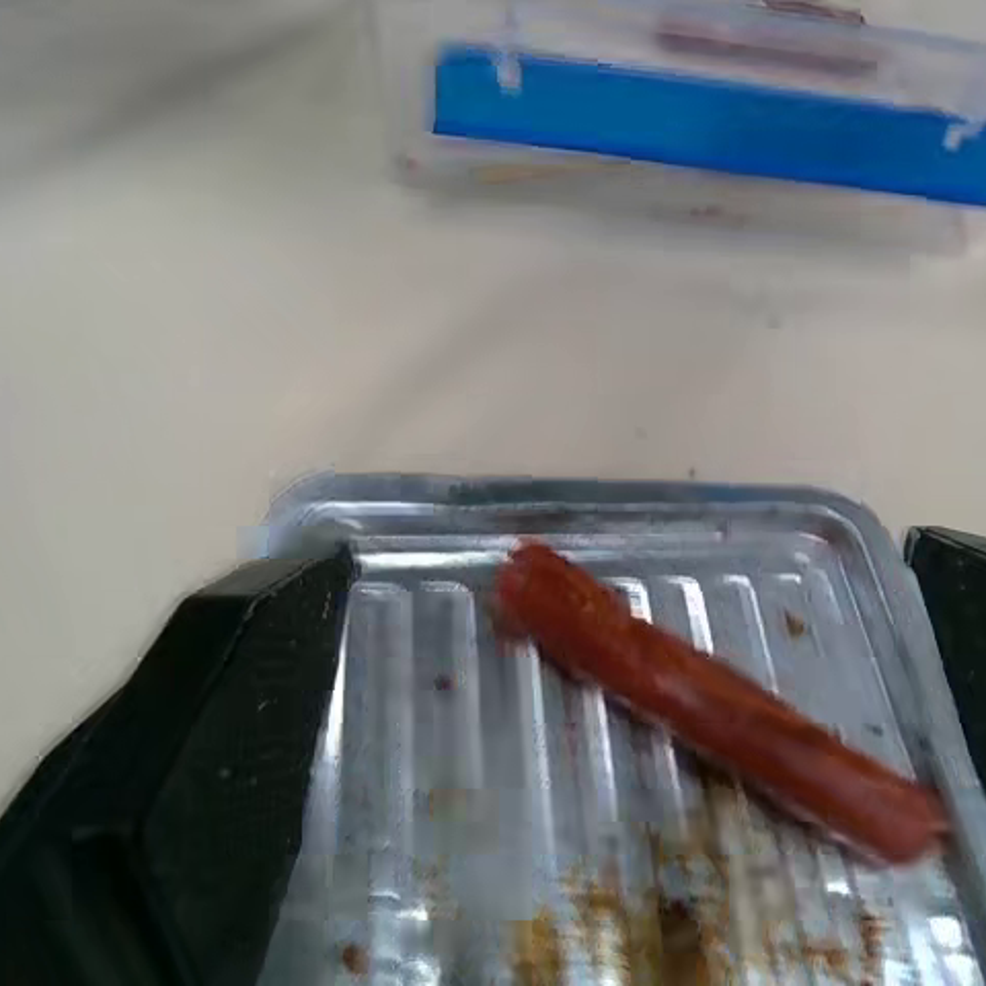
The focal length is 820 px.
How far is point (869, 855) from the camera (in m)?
0.146
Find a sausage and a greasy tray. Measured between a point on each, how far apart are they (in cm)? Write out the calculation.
Sausage: pixel (732, 719), depth ≈ 14.9 cm
Greasy tray: pixel (508, 832), depth ≈ 14.2 cm
Difference across the image ≈ 4.4 cm
Depth difference = 14.9 − 14.2 = 0.7 cm
Straight-line distance = √(difference across the image² + depth difference²) = √(4.4² + 0.7²) = 4.5 cm
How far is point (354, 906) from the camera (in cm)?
13.1
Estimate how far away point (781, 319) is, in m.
0.239
